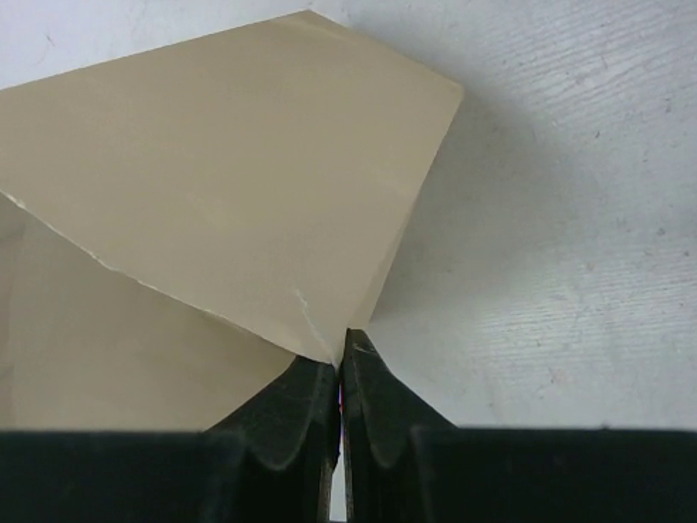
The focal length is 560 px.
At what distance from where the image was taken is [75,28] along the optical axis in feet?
1.701

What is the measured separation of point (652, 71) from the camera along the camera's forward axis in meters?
0.292

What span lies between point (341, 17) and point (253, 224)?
0.906 feet

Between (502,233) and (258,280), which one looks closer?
(258,280)

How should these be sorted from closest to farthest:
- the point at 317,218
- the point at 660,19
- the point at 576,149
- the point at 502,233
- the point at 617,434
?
the point at 617,434 < the point at 317,218 < the point at 660,19 < the point at 576,149 < the point at 502,233

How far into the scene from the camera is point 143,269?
128 millimetres

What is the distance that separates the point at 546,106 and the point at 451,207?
8.5 centimetres

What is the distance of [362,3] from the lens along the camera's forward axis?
36.7cm

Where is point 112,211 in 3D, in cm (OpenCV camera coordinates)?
(-5.8, -1.2, 13.7)

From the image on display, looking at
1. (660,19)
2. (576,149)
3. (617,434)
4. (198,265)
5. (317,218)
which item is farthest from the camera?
(576,149)

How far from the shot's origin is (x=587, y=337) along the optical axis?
34.3cm

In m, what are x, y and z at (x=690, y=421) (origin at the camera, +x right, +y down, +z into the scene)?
(0.202, 0.095, 0.323)

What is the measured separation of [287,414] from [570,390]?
317mm

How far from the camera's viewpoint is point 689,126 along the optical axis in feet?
0.949

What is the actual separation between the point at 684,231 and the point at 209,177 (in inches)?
10.44

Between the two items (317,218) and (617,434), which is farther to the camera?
(317,218)

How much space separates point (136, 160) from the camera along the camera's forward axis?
153 millimetres

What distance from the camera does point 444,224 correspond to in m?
0.375

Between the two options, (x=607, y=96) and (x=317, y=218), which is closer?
(x=317, y=218)

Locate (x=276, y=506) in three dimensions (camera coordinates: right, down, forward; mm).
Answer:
(-6, 21, 47)

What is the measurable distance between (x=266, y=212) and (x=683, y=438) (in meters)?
0.132

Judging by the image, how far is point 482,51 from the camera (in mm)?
335

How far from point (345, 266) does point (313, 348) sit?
0.031 m
